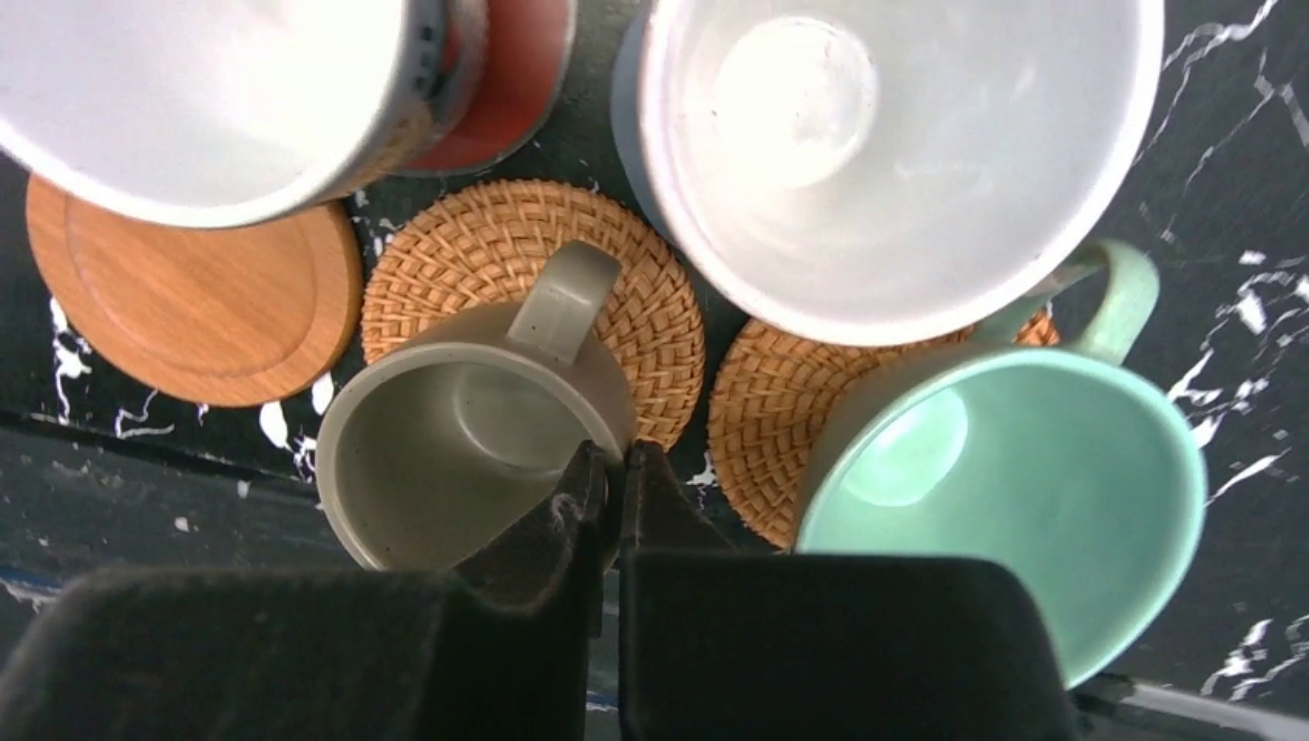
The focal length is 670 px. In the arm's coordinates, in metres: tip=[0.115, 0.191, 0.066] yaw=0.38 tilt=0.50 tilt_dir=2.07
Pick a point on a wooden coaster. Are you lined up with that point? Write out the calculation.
Wooden coaster: at (215, 312)
Going straight down, the gripper lands at: (637, 375)
Error right in the image ≈ -0.122 m
Error up in the image ≈ 0.019 m
Image right, in the arm's axes = (cos(yaw), sin(yaw)) = (cos(0.38), sin(0.38)) = (0.929, 0.371)
Image up, in the arm's axes = (-sin(yaw), cos(yaw)) = (-0.371, 0.929)
Move = error right × image right + error up × image up = -0.122 × (0.929, 0.371) + 0.019 × (-0.371, 0.929) = (-0.120, -0.028) m
Target = tip + move = (0.115, 0.191) + (-0.120, -0.028) = (-0.005, 0.163) m
Length of the move = √((-0.120)² + (-0.028)²) = 0.123 m
Lined up (within 0.02 m)? 0.123 ≥ 0.02, so no
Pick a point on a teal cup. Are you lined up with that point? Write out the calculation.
Teal cup: at (1007, 454)
Going straight down, the gripper lands at: (637, 375)
Error right in the image ≈ 0.103 m
Error up in the image ≈ -0.016 m
Image right, in the arm's axes = (cos(yaw), sin(yaw)) = (cos(0.38), sin(0.38)) = (0.929, 0.371)
Image up, in the arm's axes = (-sin(yaw), cos(yaw)) = (-0.371, 0.929)
Move = error right × image right + error up × image up = 0.103 × (0.929, 0.371) + (-0.016) × (-0.371, 0.929) = (0.102, 0.023) m
Target = tip + move = (0.115, 0.191) + (0.102, 0.023) = (0.217, 0.214) m
Length of the move = √(0.102² + 0.023²) = 0.105 m
Lined up (within 0.02 m)? 0.105 ≥ 0.02, so no
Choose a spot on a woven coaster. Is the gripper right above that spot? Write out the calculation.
Woven coaster: at (465, 255)
Going straight down, the gripper lands at: (637, 375)
Error right in the image ≈ -0.047 m
Error up in the image ≈ 0.035 m
Image right, in the arm's axes = (cos(yaw), sin(yaw)) = (cos(0.38), sin(0.38)) = (0.929, 0.371)
Image up, in the arm's axes = (-sin(yaw), cos(yaw)) = (-0.371, 0.929)
Move = error right × image right + error up × image up = -0.047 × (0.929, 0.371) + 0.035 × (-0.371, 0.929) = (-0.057, 0.015) m
Target = tip + move = (0.115, 0.191) + (-0.057, 0.015) = (0.058, 0.206) m
Length of the move = √((-0.057)² + 0.015²) = 0.059 m
Lined up (within 0.02 m)? 0.059 ≥ 0.02, so no
